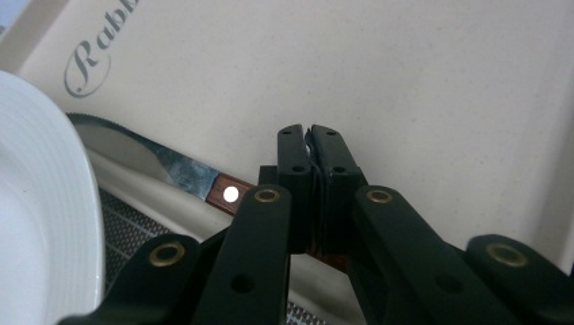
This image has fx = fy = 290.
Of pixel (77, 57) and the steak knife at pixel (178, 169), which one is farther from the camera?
pixel (77, 57)
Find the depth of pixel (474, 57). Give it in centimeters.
roughly 11.2 cm
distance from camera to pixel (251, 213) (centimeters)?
roughly 6.8 cm
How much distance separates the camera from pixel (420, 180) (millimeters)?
roughly 103 mm
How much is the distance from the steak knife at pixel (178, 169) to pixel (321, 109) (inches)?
roughly 2.5 in
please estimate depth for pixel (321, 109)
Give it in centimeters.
roughly 11.8 cm
